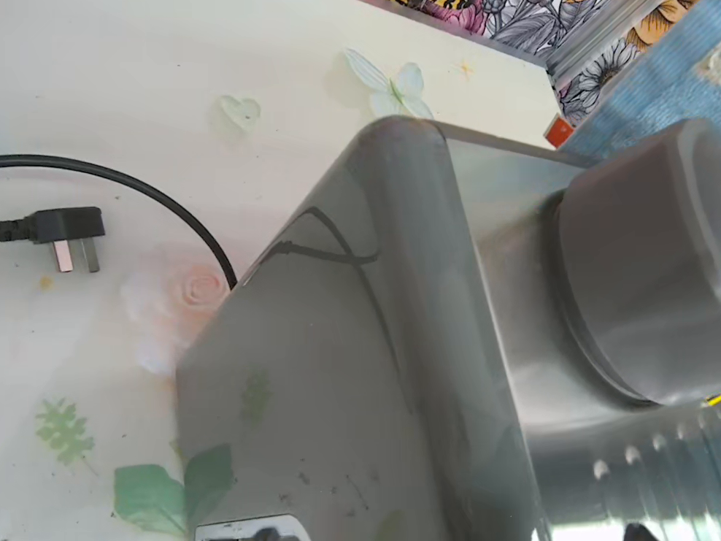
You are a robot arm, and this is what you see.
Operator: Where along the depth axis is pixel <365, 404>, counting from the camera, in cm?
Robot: Close to 14.3cm.
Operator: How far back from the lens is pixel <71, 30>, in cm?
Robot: 41.5cm from the camera.
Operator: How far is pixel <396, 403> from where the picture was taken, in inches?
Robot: Looks like 5.2in.
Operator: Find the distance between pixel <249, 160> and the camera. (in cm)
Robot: Roughly 44.4cm.
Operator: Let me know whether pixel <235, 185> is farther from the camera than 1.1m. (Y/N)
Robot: N
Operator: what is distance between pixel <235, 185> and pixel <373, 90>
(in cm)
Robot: ~20.8cm
